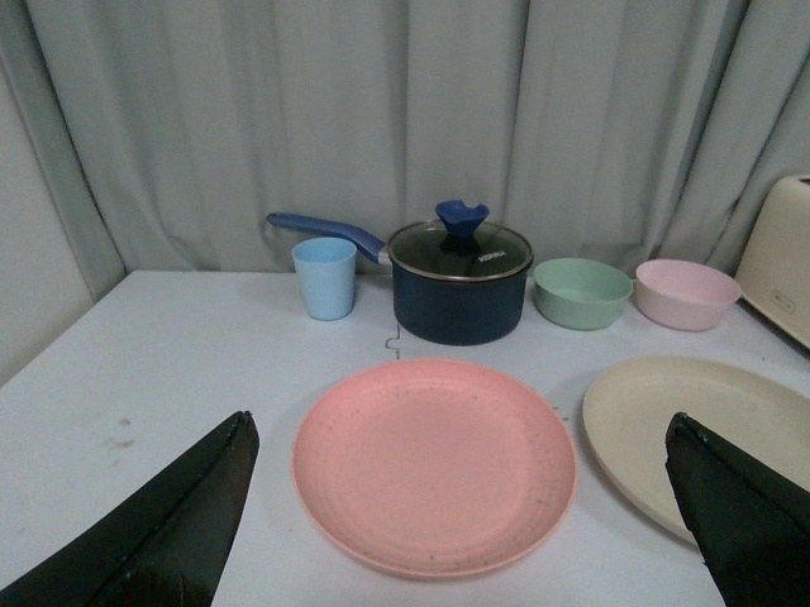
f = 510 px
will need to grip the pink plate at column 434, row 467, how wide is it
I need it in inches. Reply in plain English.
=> Side to side, the width of the pink plate at column 434, row 467 is about 8.7 inches.
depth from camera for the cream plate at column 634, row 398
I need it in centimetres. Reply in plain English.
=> The cream plate at column 634, row 398 is at a depth of 48.0 centimetres.
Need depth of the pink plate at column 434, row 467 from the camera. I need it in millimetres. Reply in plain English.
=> The pink plate at column 434, row 467 lies at roughly 424 millimetres from the camera.
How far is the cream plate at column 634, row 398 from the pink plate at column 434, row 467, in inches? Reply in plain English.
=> Measured in 3D, the distance from the cream plate at column 634, row 398 to the pink plate at column 434, row 467 is 8.2 inches.
